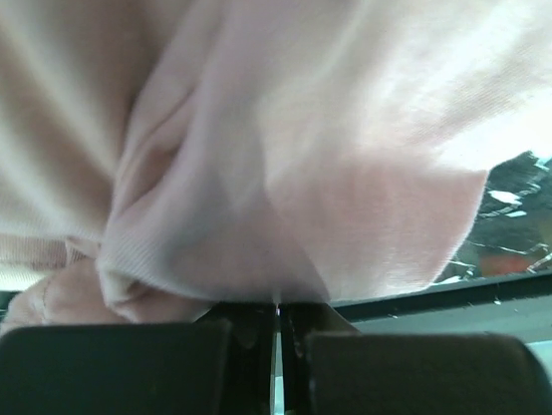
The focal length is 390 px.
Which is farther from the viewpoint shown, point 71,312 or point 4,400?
point 71,312

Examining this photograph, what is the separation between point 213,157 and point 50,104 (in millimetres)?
35

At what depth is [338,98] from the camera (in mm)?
82

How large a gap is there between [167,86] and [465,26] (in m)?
0.059

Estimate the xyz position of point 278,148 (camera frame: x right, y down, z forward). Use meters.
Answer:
(0.001, -0.013, 0.087)

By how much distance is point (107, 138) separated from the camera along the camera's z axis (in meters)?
0.085

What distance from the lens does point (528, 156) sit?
0.112 meters

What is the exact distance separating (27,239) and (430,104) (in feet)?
0.363

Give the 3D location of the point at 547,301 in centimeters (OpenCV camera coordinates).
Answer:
(16.9, 5.8, 23.4)

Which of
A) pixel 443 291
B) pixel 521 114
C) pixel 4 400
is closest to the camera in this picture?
pixel 4 400

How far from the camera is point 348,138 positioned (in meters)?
0.091

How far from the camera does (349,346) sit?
0.121 ft

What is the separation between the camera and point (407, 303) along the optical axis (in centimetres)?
22.8

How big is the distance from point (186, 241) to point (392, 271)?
0.055 m

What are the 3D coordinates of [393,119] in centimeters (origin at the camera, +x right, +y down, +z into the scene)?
(2.7, -2.0, 8.9)

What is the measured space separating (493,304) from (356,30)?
0.715ft

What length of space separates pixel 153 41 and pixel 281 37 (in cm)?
2.4

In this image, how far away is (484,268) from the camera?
0.183 m

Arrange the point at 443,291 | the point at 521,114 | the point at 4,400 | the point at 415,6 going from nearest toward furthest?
the point at 4,400
the point at 415,6
the point at 521,114
the point at 443,291

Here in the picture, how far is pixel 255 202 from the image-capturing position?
90 millimetres

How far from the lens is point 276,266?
0.316 ft

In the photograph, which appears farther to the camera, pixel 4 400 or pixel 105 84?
pixel 105 84

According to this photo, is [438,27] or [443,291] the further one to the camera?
[443,291]
